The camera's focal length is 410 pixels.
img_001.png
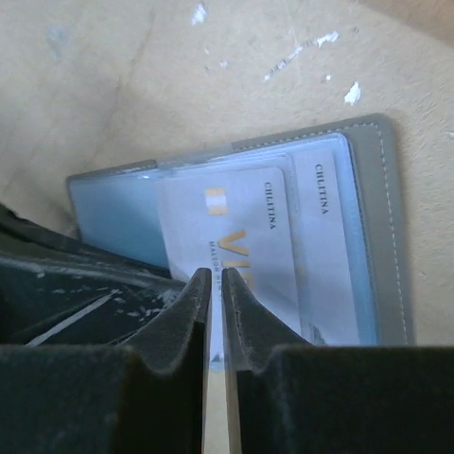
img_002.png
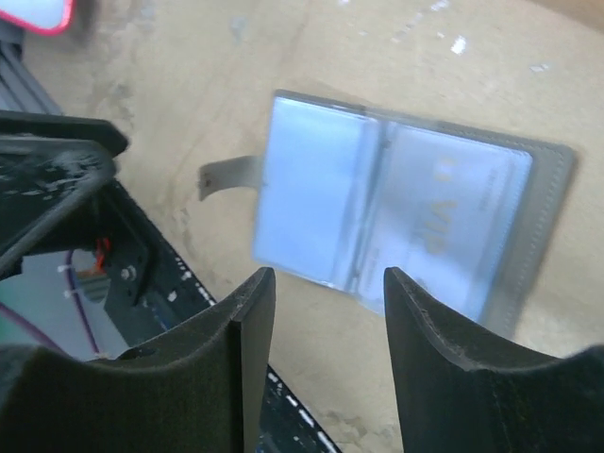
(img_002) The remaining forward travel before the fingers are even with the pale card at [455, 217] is 1.5 inches.
